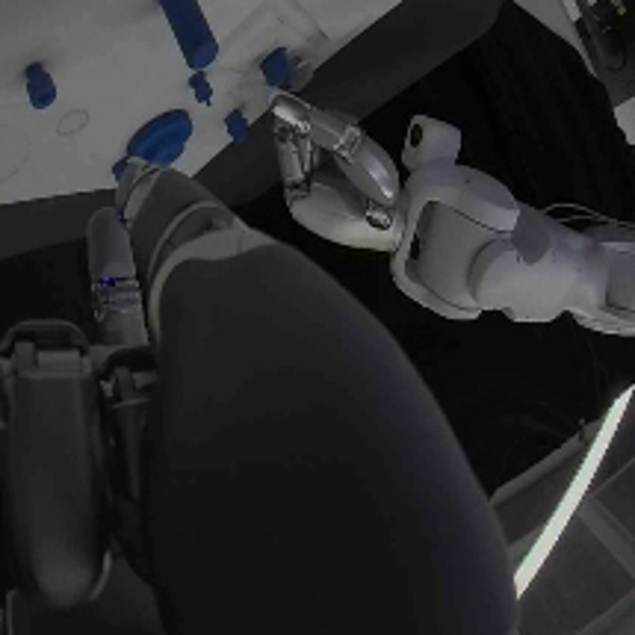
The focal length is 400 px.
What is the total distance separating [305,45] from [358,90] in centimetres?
26.8

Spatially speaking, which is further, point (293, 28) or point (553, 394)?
point (553, 394)

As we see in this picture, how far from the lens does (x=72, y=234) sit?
0.387m

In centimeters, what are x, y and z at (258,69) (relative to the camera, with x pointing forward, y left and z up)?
(29.9, 4.2, 16.3)

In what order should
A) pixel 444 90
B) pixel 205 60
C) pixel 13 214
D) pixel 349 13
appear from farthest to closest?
pixel 444 90 → pixel 349 13 → pixel 13 214 → pixel 205 60

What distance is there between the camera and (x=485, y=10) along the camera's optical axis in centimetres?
52.3

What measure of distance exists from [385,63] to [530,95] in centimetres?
101.9

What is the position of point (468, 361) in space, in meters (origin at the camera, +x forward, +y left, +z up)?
(1.222, -0.473, -0.109)

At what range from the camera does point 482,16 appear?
1.798 feet

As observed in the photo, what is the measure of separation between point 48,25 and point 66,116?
0.306ft

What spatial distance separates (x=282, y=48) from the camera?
0.291 metres

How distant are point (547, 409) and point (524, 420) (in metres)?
0.099

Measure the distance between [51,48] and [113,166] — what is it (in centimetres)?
18.4

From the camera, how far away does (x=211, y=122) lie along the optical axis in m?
0.359

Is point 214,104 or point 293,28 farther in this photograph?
point 214,104

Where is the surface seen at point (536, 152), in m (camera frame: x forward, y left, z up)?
(1.241, -0.764, 0.430)

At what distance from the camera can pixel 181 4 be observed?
0.484 feet

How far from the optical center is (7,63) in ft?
0.389

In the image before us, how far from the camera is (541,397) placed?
4.140 ft

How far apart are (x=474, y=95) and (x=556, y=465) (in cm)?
211.3

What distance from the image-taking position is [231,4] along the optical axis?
21.3cm

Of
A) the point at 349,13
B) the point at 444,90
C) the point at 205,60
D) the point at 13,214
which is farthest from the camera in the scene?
the point at 444,90

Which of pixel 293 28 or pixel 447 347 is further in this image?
pixel 447 347
